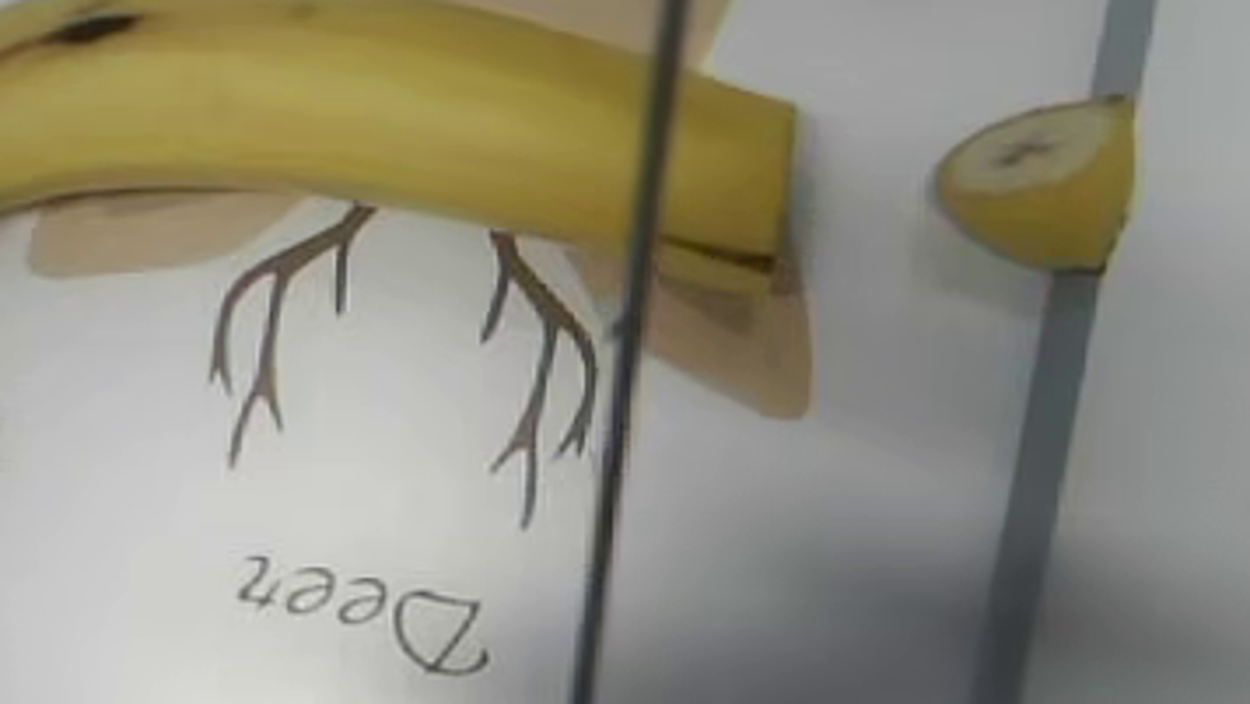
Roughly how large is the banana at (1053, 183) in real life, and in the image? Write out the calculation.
Actual span ≈ 3.0 cm
Edge pixels: (936, 183), (1132, 183)
Apparent span = 1132 - 936 = 196 px
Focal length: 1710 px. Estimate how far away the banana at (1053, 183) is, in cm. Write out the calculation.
Depth = focal length * actual span / apparent span = 1710 * 3.0 / 196 = 26.2 cm
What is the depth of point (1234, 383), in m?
0.29
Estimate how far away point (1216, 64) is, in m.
0.29
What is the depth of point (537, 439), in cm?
30.2
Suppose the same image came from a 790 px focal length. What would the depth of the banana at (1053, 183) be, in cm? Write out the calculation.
Depth = focal length * actual span / apparent span = 790 * 3.0 / 196 = 12.1 cm
